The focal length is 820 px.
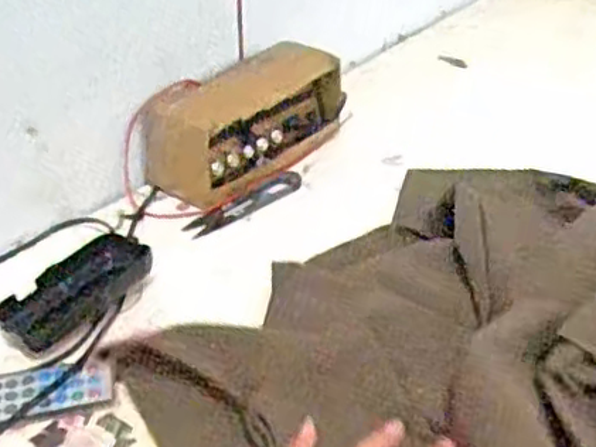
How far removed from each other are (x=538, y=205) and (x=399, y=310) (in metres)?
0.116

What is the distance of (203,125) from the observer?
64.0cm

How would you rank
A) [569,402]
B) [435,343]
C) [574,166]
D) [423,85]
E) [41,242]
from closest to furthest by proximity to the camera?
[569,402] < [435,343] < [41,242] < [574,166] < [423,85]

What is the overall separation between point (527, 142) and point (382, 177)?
143 millimetres

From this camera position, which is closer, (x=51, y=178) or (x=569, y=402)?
(x=569, y=402)

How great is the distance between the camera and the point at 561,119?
767 millimetres

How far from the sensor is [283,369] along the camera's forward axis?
471 mm

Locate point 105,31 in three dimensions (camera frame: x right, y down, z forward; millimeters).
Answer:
(-142, -142, 601)

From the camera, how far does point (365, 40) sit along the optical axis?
3.000 ft

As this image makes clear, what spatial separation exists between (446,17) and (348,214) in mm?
412

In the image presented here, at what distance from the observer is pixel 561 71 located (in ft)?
2.865

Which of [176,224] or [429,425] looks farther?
[176,224]

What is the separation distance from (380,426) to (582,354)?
11.4cm

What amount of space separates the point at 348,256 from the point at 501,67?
0.411 metres

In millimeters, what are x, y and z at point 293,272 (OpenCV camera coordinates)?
(-3, 32, 532)

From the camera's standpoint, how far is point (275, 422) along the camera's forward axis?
452 millimetres

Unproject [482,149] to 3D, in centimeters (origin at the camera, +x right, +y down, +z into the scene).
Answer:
(16.3, -6.6, 73.2)

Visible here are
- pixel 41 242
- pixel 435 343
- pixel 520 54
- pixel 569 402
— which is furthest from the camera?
pixel 520 54

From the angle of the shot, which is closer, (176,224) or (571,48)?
(176,224)

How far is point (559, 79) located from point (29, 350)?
0.599 metres

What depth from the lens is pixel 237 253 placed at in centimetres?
61.6

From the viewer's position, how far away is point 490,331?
0.477 metres

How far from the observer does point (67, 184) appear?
2.074 feet
